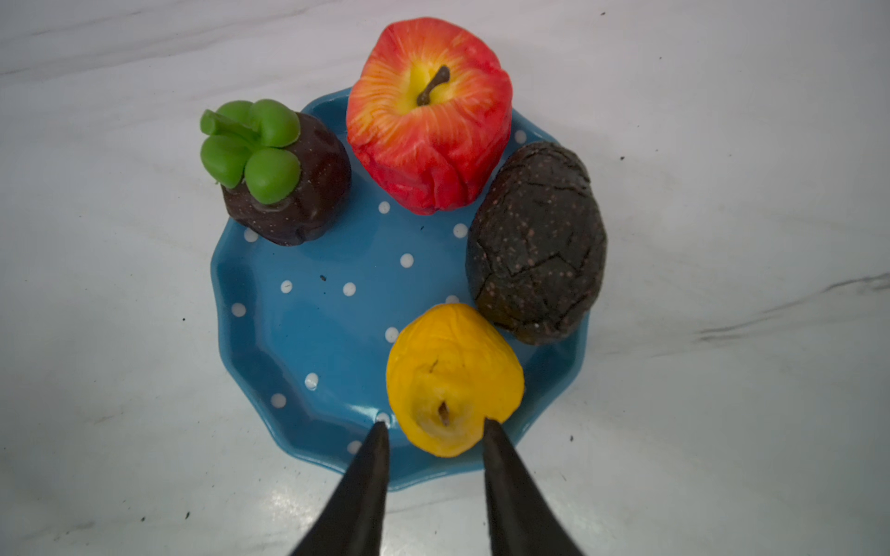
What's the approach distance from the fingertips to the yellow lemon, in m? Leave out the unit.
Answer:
0.016
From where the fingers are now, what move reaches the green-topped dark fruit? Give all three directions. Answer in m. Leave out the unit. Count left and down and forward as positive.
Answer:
[+0.066, -0.069, +0.068]
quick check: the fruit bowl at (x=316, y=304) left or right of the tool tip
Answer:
left
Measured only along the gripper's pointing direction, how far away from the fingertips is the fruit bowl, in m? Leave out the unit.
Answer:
0.082
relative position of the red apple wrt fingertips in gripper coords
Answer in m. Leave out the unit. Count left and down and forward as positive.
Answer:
[+0.002, -0.088, +0.065]
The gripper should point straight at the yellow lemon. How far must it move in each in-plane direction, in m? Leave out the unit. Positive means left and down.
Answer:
[-0.006, -0.008]
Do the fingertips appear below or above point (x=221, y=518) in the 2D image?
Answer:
above
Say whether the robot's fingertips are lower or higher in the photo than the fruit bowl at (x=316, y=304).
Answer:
lower
